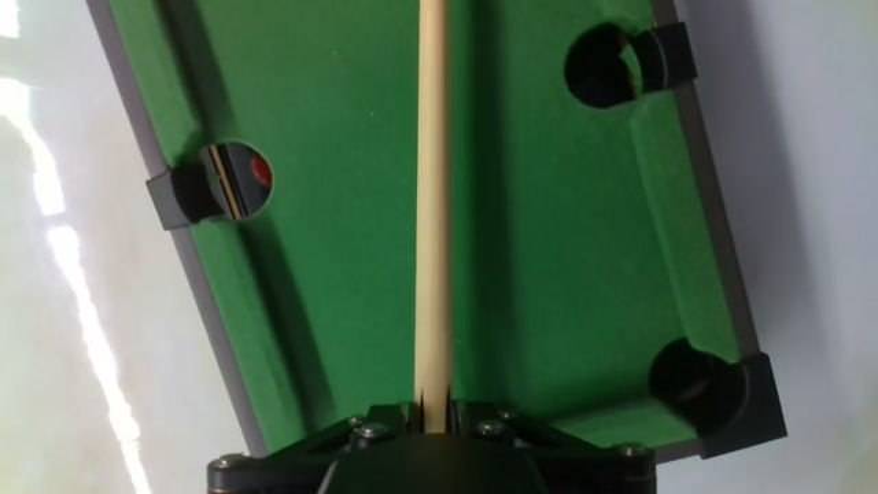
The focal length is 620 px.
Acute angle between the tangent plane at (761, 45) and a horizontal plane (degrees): 0
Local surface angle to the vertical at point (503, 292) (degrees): 88
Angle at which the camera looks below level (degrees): 81
